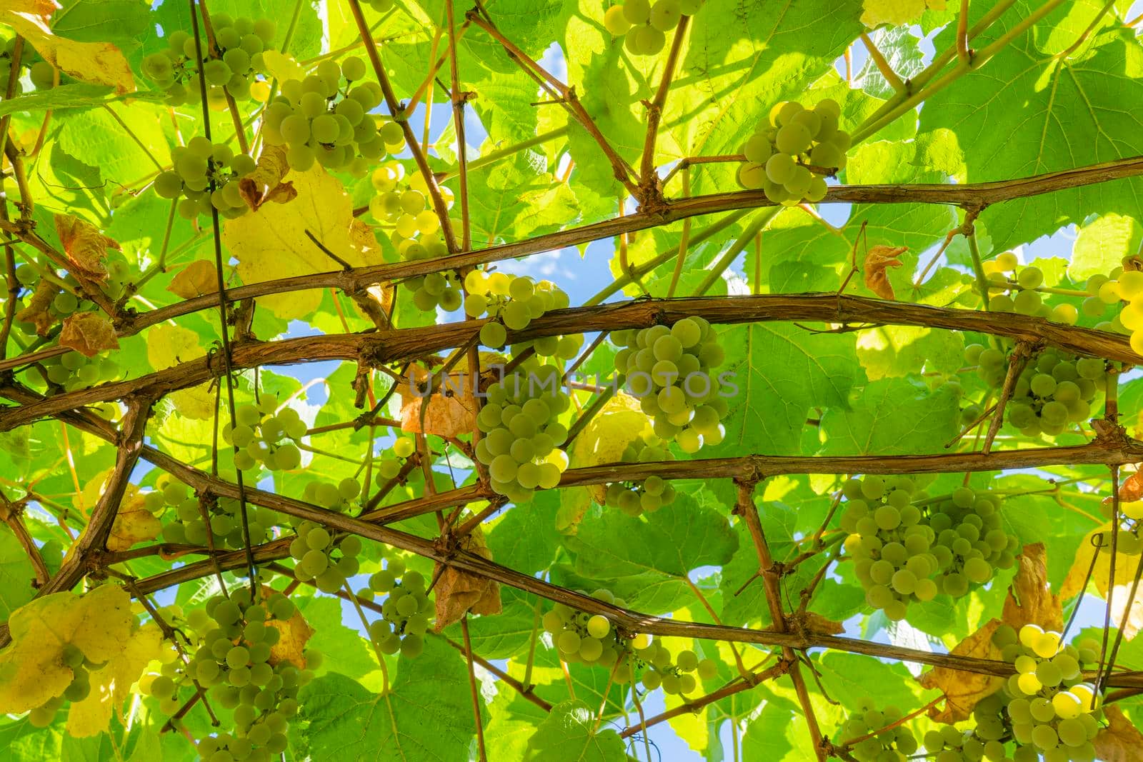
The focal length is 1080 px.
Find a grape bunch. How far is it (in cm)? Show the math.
Location: (921, 542)
Opposite edges: (841, 528), (1017, 548)
Apparent span = sqrt((1017 - 841)^2 + (548 - 528)^2) = 177 px
Real span: about 12.8 cm
Depth = focal length * real span / apparent span = 1080 * 12.8 / 177 = 78.1 cm
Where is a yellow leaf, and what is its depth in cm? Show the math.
Location: (291, 241)
Opposite edges: (243, 282), (350, 198)
Apparent span = sqrt((350 - 243)^2 + (282 - 198)^2) = 136 px
Real span: about 9.5 cm
Depth = focal length * real span / apparent span = 1080 * 9.5 / 136 = 75.4 cm
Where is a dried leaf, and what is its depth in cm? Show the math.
Location: (964, 681)
Opposite edges: (939, 721), (998, 619)
Apparent span = sqrt((998 - 939)^2 + (721 - 619)^2) = 118 px
Real span: about 8.4 cm
Depth = focal length * real span / apparent span = 1080 * 8.4 / 118 = 76.9 cm
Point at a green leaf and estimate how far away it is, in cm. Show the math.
Location: (780, 384)
Opposite edges: (711, 451), (846, 335)
Apparent span = sqrt((846 - 711)^2 + (451 - 335)^2) = 178 px
Real span: about 15.5 cm
Depth = focal length * real span / apparent span = 1080 * 15.5 / 178 = 94.0 cm
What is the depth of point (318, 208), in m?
0.75
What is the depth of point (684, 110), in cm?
74.1
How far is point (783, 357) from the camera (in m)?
0.94
